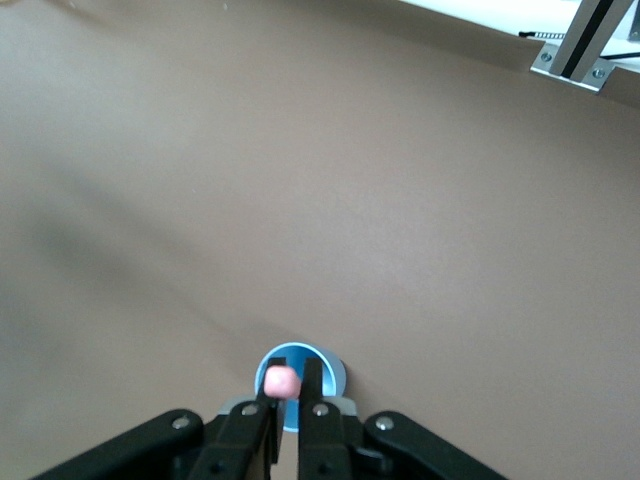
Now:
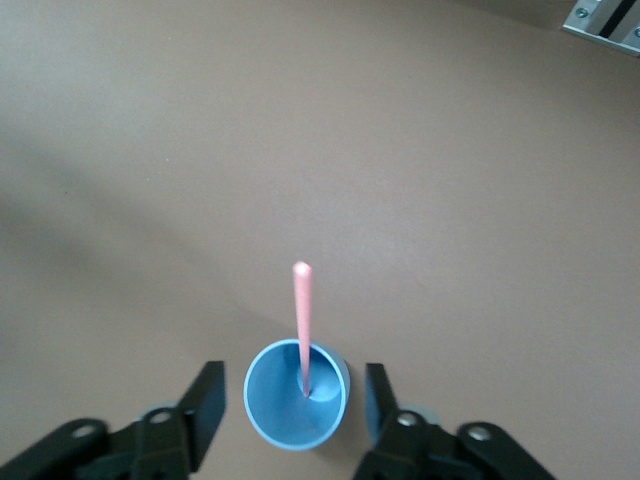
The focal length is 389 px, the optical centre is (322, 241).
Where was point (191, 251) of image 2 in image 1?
[213, 268]
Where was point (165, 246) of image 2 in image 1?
[192, 264]
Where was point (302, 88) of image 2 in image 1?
[307, 127]
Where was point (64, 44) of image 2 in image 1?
[108, 93]
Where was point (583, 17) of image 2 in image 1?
[547, 61]
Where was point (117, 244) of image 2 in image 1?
[152, 263]
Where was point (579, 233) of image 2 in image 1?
[545, 249]
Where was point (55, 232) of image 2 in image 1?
[101, 253]
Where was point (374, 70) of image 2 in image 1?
[368, 110]
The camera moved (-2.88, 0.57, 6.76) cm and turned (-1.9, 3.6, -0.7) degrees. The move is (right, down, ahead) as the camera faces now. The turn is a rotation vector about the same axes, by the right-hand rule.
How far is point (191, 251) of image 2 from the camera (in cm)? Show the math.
Match in image 1: (213, 268)
Lens distortion: small
Corrected for the turn = (213, 268) rotated by (1.9, -3.6, 0.7) degrees = (186, 254)
Parallax in x = 186 - 191 = -5 px, too small to triangulate
Estimated depth ≈ 44.1 cm
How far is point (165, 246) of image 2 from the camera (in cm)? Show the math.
Match in image 1: (192, 264)
Lens distortion: small
Corrected for the turn = (192, 264) rotated by (1.9, -3.6, 0.7) degrees = (164, 250)
Parallax in y = 250 - 246 = 4 px, too small to triangulate
Estimated depth ≈ 44.9 cm
